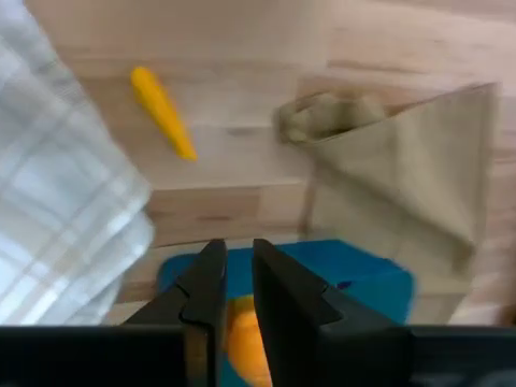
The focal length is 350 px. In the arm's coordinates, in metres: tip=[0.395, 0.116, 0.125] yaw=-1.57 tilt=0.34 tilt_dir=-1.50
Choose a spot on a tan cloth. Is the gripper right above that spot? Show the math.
Tan cloth: pixel (400, 192)
Going straight down, the gripper lands at: (159, 163)
Error right in the picture ≈ 0.195 m
Error up in the picture ≈ -0.038 m
Picture right, in the arm's axes = (cos(yaw), sin(yaw)) = (cos(-1.57), sin(-1.57)) = (0.001, -1.000)
Picture up, in the arm's axes = (-sin(yaw), cos(yaw)) = (1.000, 0.001)
Move = error right × picture right + error up × picture up = 0.195 × (0.001, -1.000) + (-0.038) × (1.000, 0.001) = (-0.038, -0.195) m
Target = tip + move = (0.395, 0.116) + (-0.038, -0.195) = (0.357, -0.079) m
Distance to move = √((-0.038)² + (-0.195)²) = 0.199 m
Lined up (within 0.02 m)? 0.199 ≥ 0.02, so no
